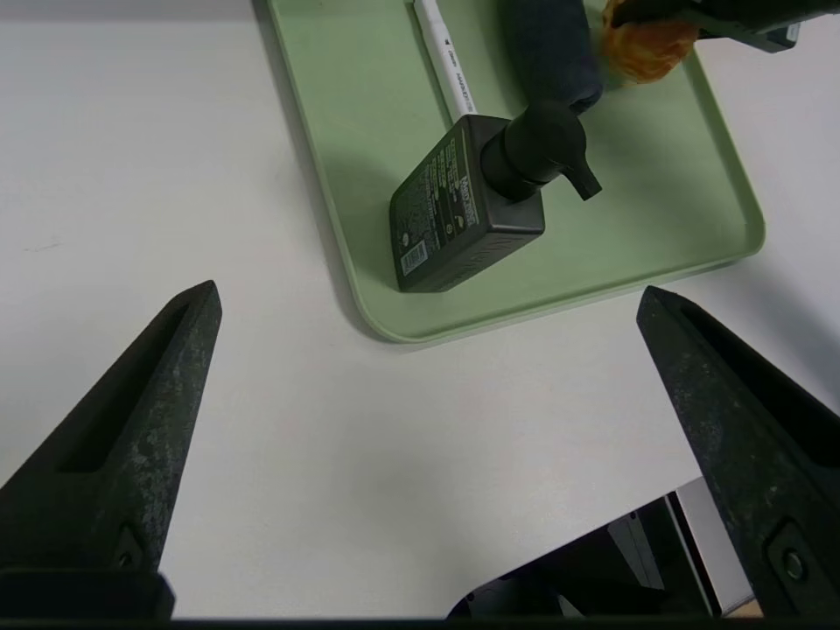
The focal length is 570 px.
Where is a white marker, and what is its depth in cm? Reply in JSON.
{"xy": [437, 38], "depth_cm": 38.5}
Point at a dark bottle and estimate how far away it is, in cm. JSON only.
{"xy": [465, 206], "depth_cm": 26.6}
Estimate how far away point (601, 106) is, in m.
0.45
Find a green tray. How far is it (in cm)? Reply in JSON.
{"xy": [670, 221], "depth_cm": 44.7}
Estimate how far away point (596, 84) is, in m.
0.39
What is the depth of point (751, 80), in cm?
54.5
